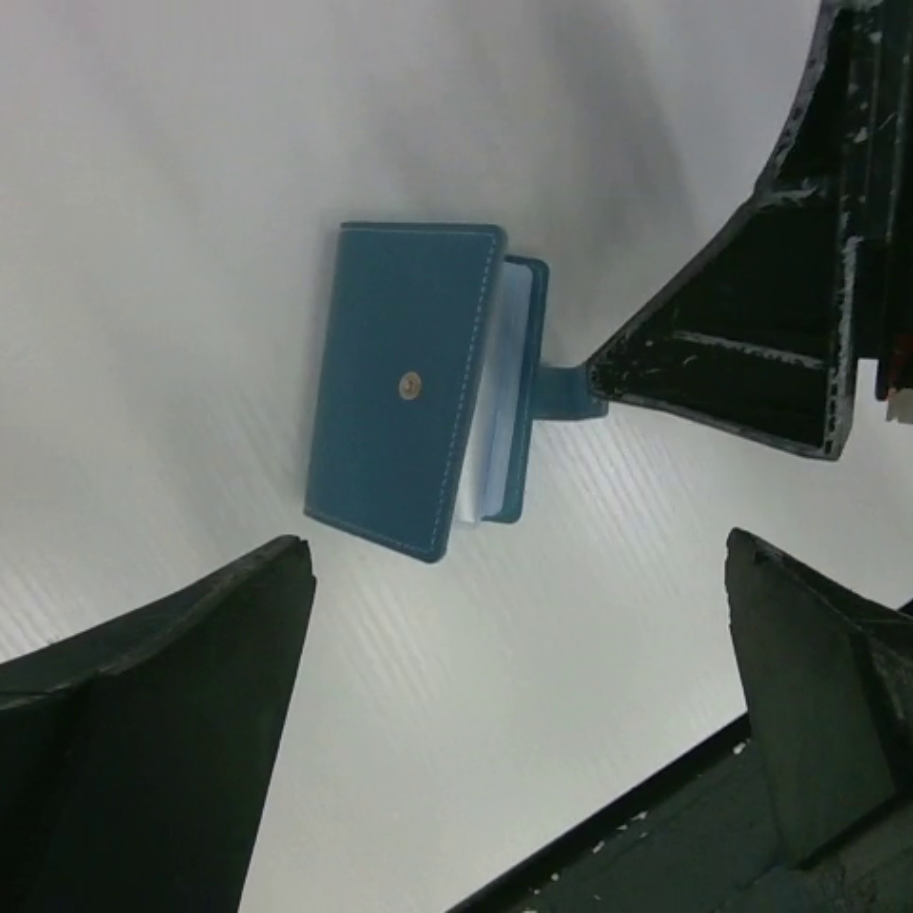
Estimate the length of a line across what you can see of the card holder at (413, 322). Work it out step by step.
Real span ≈ 10.4 cm
Edge pixels: (441, 557), (485, 226)
Span in the image = √((485 - 441)² + (557 - 226)²) = 334 px
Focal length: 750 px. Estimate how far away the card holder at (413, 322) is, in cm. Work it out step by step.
Distance = focal length · real span / span in the image = 750 · 10.4 / 334 = 23.4 cm
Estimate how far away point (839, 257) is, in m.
0.17
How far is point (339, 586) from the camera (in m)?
0.29
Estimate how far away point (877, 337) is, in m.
0.17
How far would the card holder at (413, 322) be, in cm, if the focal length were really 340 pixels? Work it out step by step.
Distance = focal length · real span / span in the image = 340 · 10.4 / 334 = 10.6 cm
